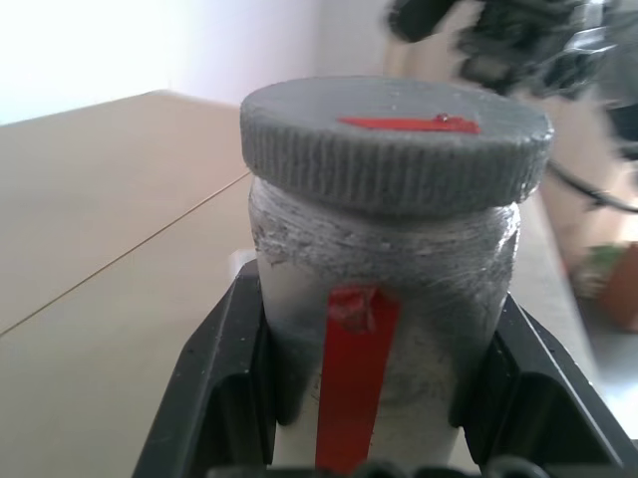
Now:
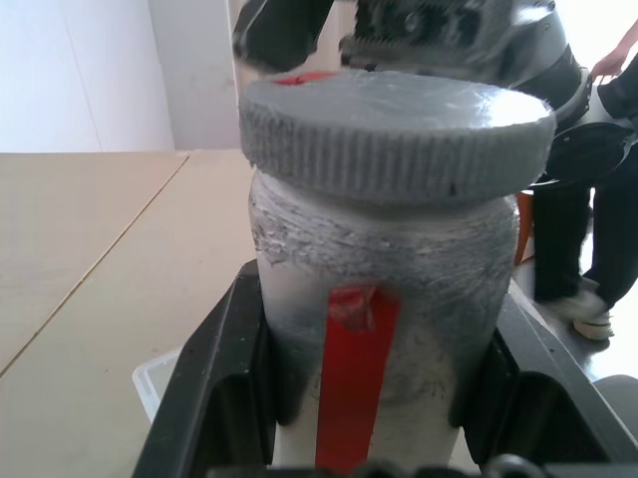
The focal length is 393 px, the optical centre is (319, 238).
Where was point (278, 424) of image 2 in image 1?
on the gripper
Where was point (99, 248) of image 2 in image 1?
[236, 176]
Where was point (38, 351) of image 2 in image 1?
[182, 229]
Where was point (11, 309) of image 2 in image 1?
[170, 198]
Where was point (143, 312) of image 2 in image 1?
hidden
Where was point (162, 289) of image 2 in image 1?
hidden
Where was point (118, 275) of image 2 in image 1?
[245, 198]
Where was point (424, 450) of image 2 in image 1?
on the gripper
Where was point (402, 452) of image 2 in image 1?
on the gripper
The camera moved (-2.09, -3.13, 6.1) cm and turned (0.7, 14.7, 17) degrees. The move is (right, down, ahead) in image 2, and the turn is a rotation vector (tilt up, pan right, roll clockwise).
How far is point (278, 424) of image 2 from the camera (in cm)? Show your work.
Same point in image 1: it moves with the camera, so can't triangulate
Depth: about 7.6 cm
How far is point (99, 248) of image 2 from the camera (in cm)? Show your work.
Same point in image 1: (236, 176)
Lens distortion: small
Corrected for the turn = (236, 176) rotated by (-0.7, -14.7, -17) degrees = (108, 220)
Disparity in y = 220 - 248 = -28 px
Pixels from centre = 220 - 238 = -18 px
Depth = (focal length * move down - pixels from centre * move ahead) / disparity = (393 * (-3.13) - (-18) * 6.1) / (-28) = (-1230.09 - (-109.8)) / (-28) = -1120.29 / (-28) = 40.0 cm
